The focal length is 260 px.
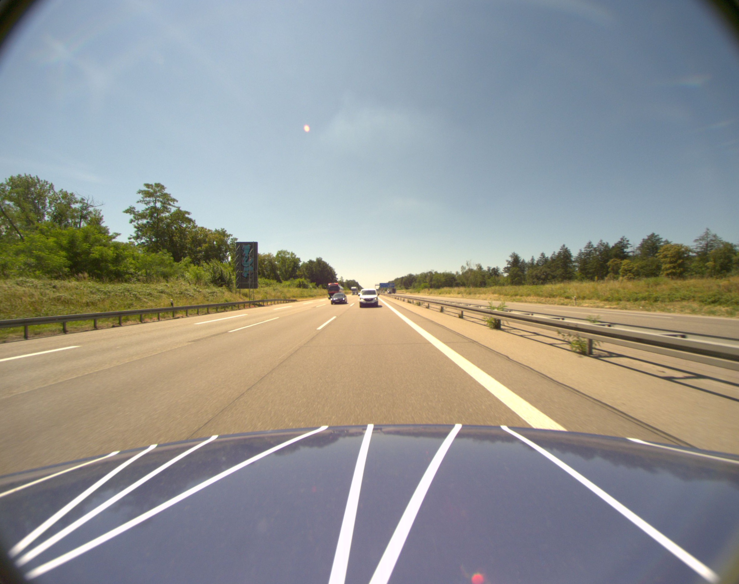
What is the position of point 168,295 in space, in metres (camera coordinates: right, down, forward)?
(-17.44, 0.03, 22.35)

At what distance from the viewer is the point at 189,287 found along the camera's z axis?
2638 centimetres

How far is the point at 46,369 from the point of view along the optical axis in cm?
633

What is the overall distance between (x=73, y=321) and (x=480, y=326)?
19.0 m

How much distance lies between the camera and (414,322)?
1286 cm

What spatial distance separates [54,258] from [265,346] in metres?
20.7

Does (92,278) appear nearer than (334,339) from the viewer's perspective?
No

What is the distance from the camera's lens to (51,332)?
39.1 ft

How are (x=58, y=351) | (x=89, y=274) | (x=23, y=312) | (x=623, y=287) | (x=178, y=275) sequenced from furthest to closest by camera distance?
(x=178, y=275) → (x=623, y=287) → (x=89, y=274) → (x=23, y=312) → (x=58, y=351)

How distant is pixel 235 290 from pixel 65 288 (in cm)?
1856

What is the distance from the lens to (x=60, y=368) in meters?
6.38

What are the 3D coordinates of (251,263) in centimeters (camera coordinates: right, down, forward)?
(-1640, -430, 3561)

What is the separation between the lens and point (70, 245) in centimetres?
1989

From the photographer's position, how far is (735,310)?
18.3m

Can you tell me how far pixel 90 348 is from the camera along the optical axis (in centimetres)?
899

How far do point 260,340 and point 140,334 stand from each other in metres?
7.07

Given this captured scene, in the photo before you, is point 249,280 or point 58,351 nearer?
point 58,351

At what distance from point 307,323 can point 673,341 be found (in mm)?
14382

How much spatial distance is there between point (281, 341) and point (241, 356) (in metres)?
2.01

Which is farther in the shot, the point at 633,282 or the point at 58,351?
the point at 633,282

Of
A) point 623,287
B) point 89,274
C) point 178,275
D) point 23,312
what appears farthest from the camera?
point 178,275

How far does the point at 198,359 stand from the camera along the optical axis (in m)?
6.82

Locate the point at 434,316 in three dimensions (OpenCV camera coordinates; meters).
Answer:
(3.84, 1.30, 15.76)
